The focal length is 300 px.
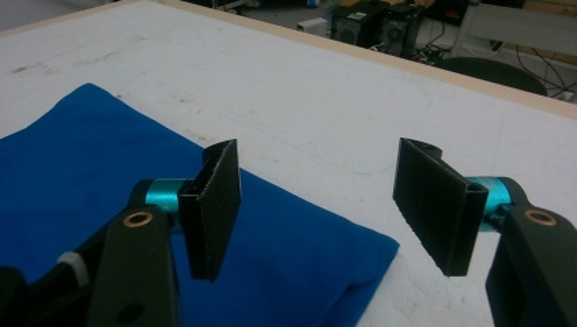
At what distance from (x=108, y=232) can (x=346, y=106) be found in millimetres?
285

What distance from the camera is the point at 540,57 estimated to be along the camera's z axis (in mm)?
1795

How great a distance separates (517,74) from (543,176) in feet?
2.696

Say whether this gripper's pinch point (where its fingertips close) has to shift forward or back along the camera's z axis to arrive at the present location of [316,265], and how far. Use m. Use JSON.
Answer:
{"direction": "forward", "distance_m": 0.073}

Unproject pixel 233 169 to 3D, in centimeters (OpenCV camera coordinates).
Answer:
(-1.9, 0.2, 10.5)

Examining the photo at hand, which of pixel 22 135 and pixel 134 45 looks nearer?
pixel 22 135

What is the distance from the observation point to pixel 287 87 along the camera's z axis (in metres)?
0.347

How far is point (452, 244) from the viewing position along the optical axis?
79mm

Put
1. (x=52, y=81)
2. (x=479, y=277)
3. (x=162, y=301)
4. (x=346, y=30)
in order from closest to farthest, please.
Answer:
1. (x=162, y=301)
2. (x=479, y=277)
3. (x=52, y=81)
4. (x=346, y=30)

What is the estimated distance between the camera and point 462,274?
8.2 centimetres

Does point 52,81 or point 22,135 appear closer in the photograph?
point 22,135

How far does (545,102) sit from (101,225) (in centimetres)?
44.5

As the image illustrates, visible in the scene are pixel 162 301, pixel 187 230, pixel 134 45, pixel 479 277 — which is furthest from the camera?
pixel 134 45

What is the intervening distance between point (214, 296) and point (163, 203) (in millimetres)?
116

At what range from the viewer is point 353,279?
0.175 meters

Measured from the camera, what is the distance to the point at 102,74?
0.374 metres

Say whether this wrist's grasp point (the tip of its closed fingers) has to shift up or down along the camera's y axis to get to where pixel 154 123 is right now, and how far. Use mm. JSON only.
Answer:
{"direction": "up", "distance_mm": 45}

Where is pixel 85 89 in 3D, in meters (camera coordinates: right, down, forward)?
(-0.229, -0.083, 0.331)

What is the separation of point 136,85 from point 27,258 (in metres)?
0.225

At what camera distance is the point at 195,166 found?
248 mm

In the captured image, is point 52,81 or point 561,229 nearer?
point 561,229

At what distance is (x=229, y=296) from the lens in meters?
0.172

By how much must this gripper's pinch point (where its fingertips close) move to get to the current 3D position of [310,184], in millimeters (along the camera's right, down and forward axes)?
(10, 11, 126)

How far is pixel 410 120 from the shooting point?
0.986 feet

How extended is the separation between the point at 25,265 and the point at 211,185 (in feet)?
0.622

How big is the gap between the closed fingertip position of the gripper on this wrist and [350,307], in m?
0.095

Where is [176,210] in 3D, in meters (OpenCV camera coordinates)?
(-0.029, 0.012, 0.077)
